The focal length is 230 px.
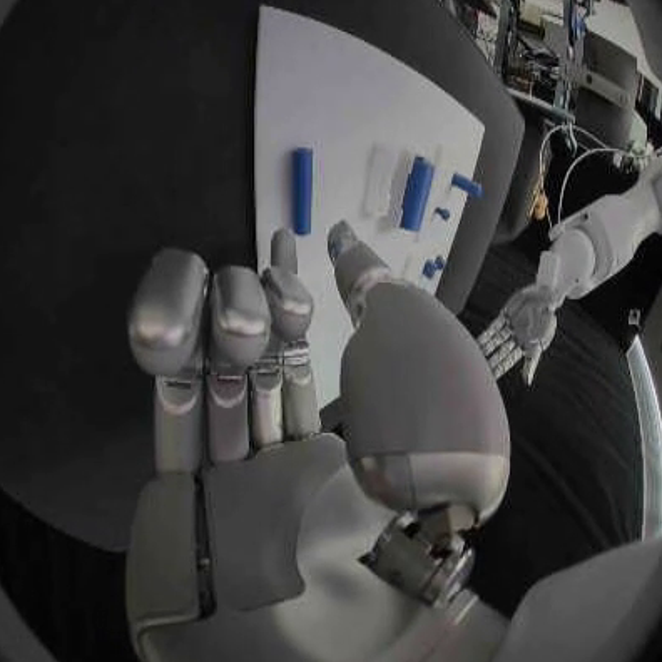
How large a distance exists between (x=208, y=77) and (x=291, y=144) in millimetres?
70

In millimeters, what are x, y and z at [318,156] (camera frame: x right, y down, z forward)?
(-9, -109, 153)

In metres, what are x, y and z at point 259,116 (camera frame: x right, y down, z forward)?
(-0.045, -0.112, 0.113)

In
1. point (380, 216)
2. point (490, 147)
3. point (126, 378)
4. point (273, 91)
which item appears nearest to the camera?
point (273, 91)

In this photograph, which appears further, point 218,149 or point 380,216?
point 380,216

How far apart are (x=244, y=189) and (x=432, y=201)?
0.832 feet

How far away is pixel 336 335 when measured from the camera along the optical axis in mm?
290

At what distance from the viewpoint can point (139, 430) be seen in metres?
0.18

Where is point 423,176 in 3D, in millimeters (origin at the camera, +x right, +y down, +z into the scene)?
(93, -119, 187)

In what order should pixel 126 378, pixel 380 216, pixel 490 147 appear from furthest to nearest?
pixel 490 147
pixel 380 216
pixel 126 378

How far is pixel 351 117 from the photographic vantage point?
14.9 centimetres

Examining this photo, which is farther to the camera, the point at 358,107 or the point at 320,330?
the point at 320,330

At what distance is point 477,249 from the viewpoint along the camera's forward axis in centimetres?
55.0

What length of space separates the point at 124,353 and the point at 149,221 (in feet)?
0.32

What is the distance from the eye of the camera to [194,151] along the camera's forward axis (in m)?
0.10

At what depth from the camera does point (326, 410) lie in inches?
16.45

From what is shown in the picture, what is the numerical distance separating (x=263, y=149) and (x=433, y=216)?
0.874 feet

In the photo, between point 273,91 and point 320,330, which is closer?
point 273,91

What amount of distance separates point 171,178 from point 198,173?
18mm

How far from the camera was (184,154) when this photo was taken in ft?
0.34

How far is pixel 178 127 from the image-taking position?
9.1 centimetres

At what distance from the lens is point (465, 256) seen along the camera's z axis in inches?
19.90

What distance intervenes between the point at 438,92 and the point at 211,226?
273 millimetres
